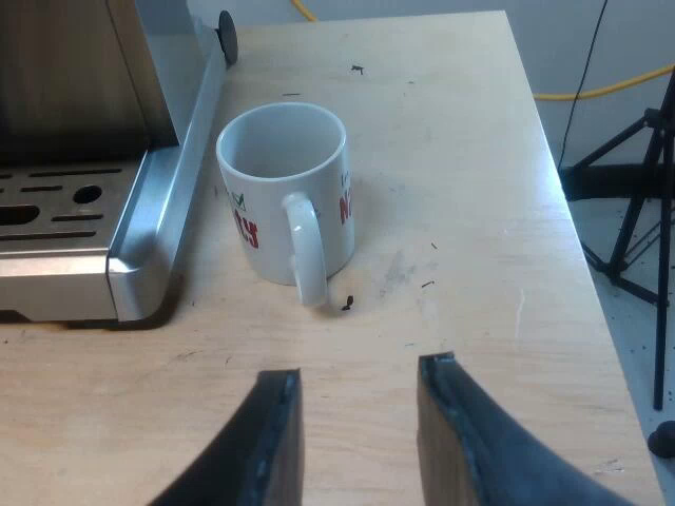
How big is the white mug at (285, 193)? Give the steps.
True span ~ 12.0 cm
Edge pixels: (277, 104), (294, 283)
Apparent span = sqrt((294 - 277)**2 + (283 - 104)**2) = 180 px
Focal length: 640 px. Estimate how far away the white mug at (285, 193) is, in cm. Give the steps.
Depth = focal length * true span / apparent span = 640 * 12.0 / 180 = 42.7 cm
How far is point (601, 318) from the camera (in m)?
0.409
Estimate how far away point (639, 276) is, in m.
1.374
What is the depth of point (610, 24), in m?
1.183
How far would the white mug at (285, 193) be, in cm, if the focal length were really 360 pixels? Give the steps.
Depth = focal length * true span / apparent span = 360 * 12.0 / 180 = 24.0 cm
